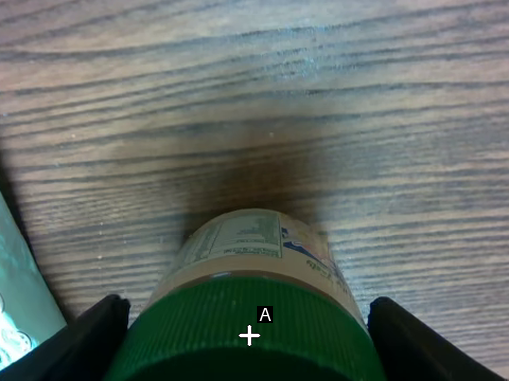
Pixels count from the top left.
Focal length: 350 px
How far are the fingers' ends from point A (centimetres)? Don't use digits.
Three centimetres
